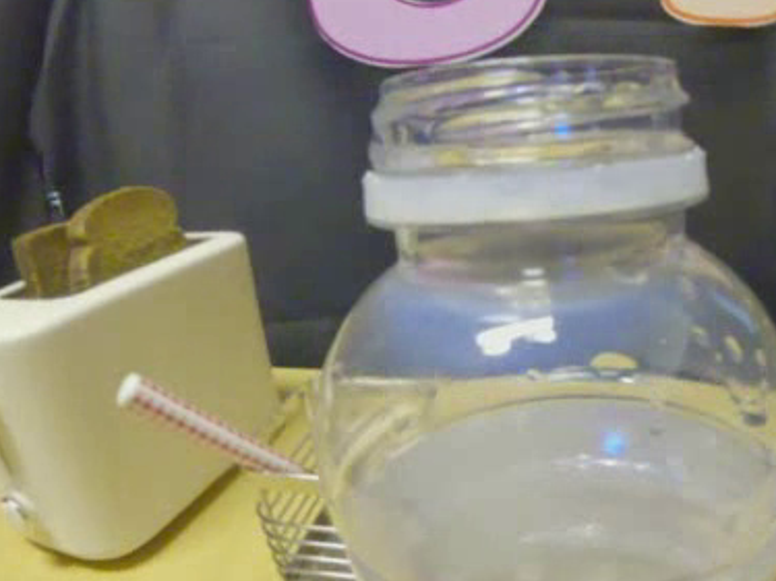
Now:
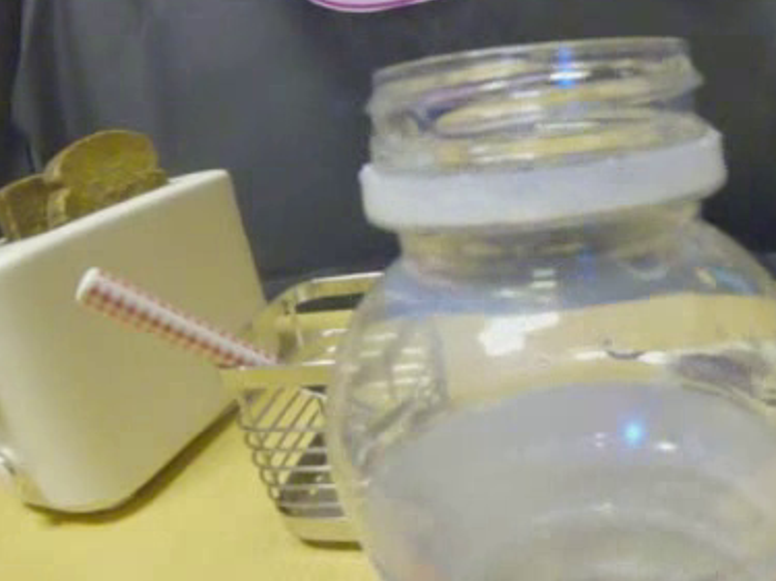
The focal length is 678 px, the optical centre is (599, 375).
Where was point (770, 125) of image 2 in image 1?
[771, 224]
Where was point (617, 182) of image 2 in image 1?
moved
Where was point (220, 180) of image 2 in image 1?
[236, 247]
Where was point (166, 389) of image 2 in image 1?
[175, 451]
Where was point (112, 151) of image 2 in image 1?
[135, 208]
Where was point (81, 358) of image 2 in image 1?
[99, 423]
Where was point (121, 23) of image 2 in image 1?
[147, 47]
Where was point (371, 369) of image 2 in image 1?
moved
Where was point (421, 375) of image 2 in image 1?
moved
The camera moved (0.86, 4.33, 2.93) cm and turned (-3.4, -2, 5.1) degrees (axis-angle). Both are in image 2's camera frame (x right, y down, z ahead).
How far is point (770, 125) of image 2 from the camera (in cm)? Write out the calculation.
Match in image 1: (771, 224)
Lens distortion: too large to triangulate
Depth ≈ 55.3 cm
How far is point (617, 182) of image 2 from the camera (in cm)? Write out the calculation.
Match in image 1: it moved, so can't triangulate
Depth ≈ 6.8 cm
